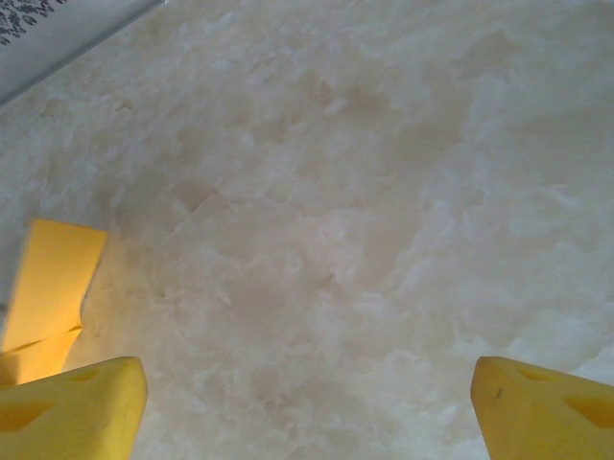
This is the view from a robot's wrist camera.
Work out how far the orange paper at 52,278 is from the camera's viewpoint. 0.328 m
I want the one farther from the camera, the surface at 80,332 or the surface at 349,354. The surface at 80,332
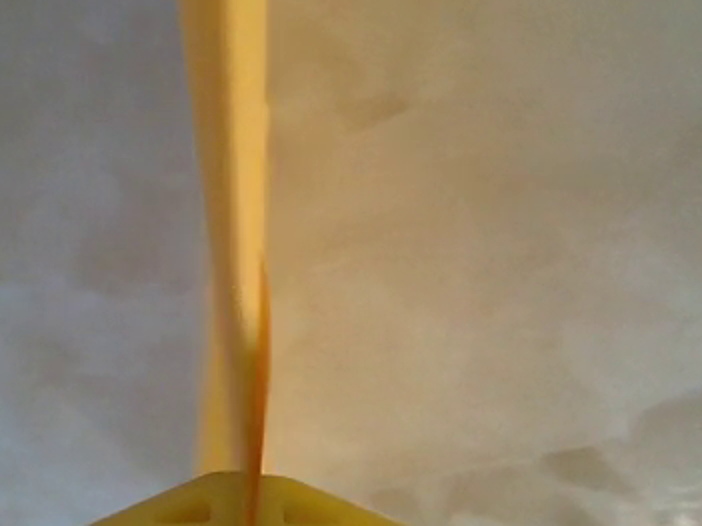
Work out how far the surface at 269,283 is from the camera's viewpoint. 0.154 m
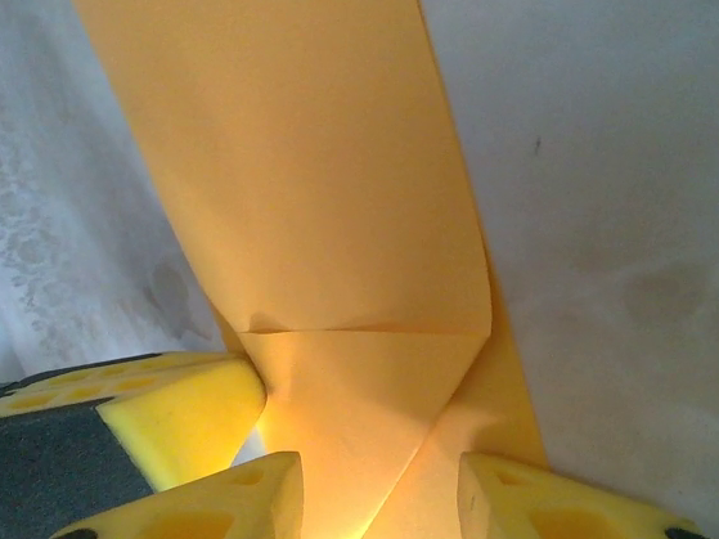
Work out how far the paper at 302,165 is from the camera's viewpoint. 0.097 m
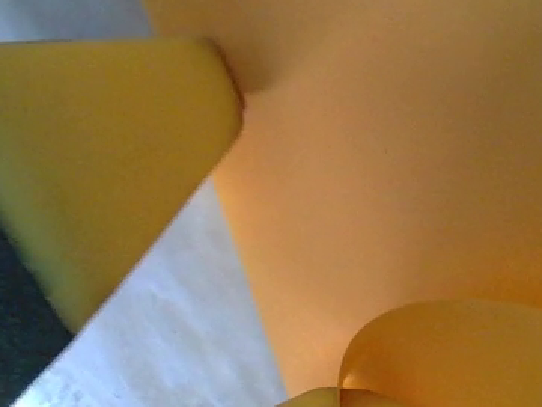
Work out how far the sheet at 530,55 is from the camera's viewpoint. 0.061 m
